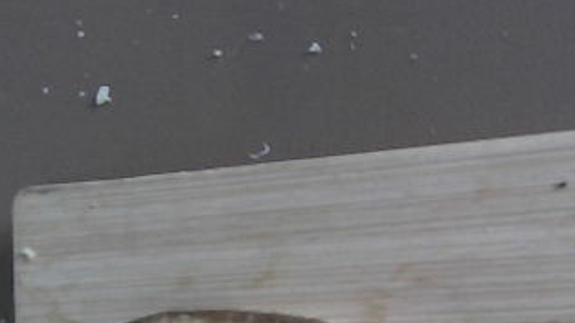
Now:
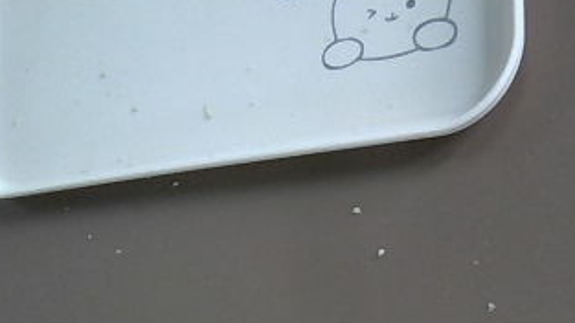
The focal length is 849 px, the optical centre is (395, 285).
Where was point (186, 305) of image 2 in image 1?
out of view
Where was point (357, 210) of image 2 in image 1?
out of view
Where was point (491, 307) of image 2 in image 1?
out of view
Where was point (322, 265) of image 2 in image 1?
out of view
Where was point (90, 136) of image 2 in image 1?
out of view
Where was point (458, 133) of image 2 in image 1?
out of view
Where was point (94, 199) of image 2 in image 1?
out of view
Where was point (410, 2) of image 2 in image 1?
out of view
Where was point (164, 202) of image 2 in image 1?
out of view
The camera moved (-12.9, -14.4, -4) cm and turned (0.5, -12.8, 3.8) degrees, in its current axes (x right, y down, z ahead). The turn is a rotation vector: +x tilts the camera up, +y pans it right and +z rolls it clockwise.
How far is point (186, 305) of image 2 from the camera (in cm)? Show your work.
Same point in image 1: out of view, so can't triangulate
Estimated depth ≈ 37.9 cm
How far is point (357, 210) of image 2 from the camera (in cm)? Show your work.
Same point in image 1: out of view, so can't triangulate
Estimated depth ≈ 34.0 cm
